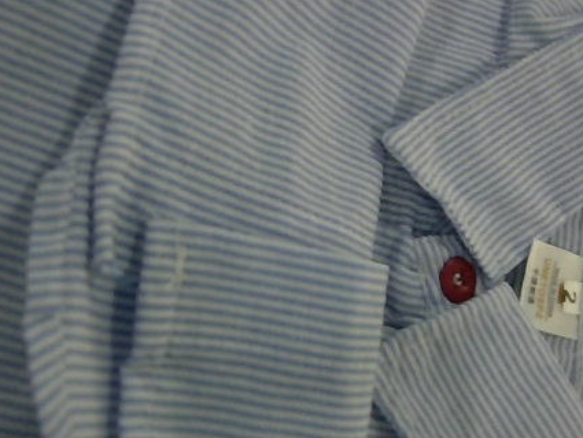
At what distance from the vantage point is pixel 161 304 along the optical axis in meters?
0.148

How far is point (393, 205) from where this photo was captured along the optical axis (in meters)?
0.176

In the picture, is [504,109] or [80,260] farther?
[504,109]

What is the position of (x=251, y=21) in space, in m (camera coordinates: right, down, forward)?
(-0.011, -0.053, 0.169)

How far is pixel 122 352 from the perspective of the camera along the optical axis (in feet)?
0.482

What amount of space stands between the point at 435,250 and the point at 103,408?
95mm

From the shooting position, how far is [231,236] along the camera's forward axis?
0.504ft

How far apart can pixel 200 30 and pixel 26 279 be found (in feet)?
0.243

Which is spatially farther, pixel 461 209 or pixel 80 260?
pixel 461 209

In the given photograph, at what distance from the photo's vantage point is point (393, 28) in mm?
181

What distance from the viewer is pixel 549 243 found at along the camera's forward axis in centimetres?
19.1

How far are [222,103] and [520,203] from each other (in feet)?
0.300

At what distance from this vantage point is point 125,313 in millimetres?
148

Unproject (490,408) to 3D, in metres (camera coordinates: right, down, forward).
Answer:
(0.056, 0.054, 0.179)

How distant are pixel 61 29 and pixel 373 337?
4.22 inches

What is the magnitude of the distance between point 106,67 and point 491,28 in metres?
0.114

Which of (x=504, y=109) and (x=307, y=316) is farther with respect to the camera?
(x=504, y=109)

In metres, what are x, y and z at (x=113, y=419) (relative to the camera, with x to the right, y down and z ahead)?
(-0.040, 0.045, 0.144)

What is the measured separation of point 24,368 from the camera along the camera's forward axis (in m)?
0.143

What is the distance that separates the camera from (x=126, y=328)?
147mm

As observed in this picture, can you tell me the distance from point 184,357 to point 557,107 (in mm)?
134
